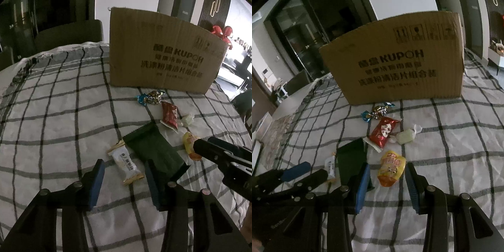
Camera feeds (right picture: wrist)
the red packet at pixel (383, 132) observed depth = 6.8 in.
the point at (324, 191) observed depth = 6.3 in.
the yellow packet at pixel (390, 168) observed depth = 5.2 in.
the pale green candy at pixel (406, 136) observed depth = 6.4 in.
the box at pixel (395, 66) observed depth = 6.5 in.
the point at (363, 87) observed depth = 8.4 in.
